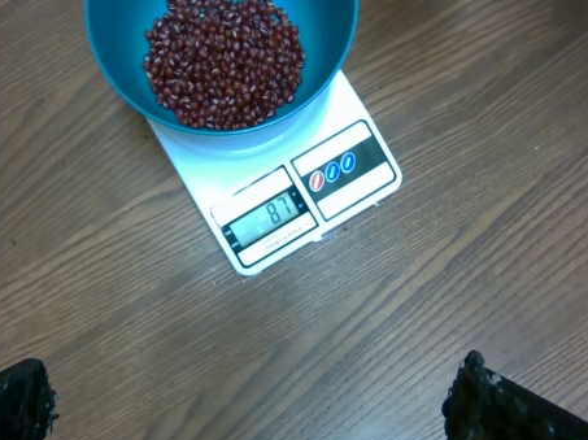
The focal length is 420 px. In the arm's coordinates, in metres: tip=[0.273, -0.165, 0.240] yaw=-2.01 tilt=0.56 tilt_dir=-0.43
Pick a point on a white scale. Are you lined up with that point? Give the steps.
White scale: pixel (281, 181)
Going straight down, the gripper lands at: (258, 308)
Error right in the picture: about 0.017 m
Error up in the picture: about 0.100 m
Picture right, in the arm's axes = (cos(yaw), sin(yaw)) = (cos(-2.01), sin(-2.01)) = (-0.425, -0.905)
Picture up, in the arm's axes = (-sin(yaw), cos(yaw)) = (0.905, -0.425)
Move = error right * picture right + error up * picture up = 0.017 * (-0.425, -0.905) + 0.100 * (0.905, -0.425) = (0.083, -0.058) m
New position = tip + move = (0.273, -0.165) + (0.083, -0.058) = (0.356, -0.223) m
Distance to move = sqrt(0.083^2 + (-0.058)^2) = 0.101 m
Lined up (within 0.02 m)? 0.101 >= 0.02, so no
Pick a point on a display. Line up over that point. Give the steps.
Display: pixel (275, 212)
Going straight down, the gripper lands at: (258, 308)
Error right in the picture: about 0.013 m
Error up in the picture: about 0.076 m
Picture right, in the arm's axes = (cos(yaw), sin(yaw)) = (cos(-2.01), sin(-2.01)) = (-0.425, -0.905)
Picture up, in the arm's axes = (-sin(yaw), cos(yaw)) = (0.905, -0.425)
Move = error right * picture right + error up * picture up = 0.013 * (-0.425, -0.905) + 0.076 * (0.905, -0.425) = (0.063, -0.044) m
New position = tip + move = (0.273, -0.165) + (0.063, -0.044) = (0.336, -0.209) m
Distance to move = sqrt(0.063^2 + (-0.044)^2) = 0.077 m
Already lined up (within 0.02 m)? 0.077 >= 0.02, so no
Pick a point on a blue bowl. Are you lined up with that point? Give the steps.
Blue bowl: pixel (120, 18)
Going straight down, the gripper lands at: (258, 308)
Error right in the picture: about -0.098 m
Error up in the picture: about 0.201 m
Picture right, in the arm's axes = (cos(yaw), sin(yaw)) = (cos(-2.01), sin(-2.01)) = (-0.425, -0.905)
Picture up, in the arm's axes = (-sin(yaw), cos(yaw)) = (0.905, -0.425)
Move = error right * picture right + error up * picture up = -0.098 * (-0.425, -0.905) + 0.201 * (0.905, -0.425) = (0.224, 0.003) m
New position = tip + move = (0.273, -0.165) + (0.224, 0.003) = (0.497, -0.162) m
Distance to move = sqrt(0.224^2 + 0.003^2) = 0.224 m
Lined up (within 0.02 m)? 0.224 >= 0.02, so no
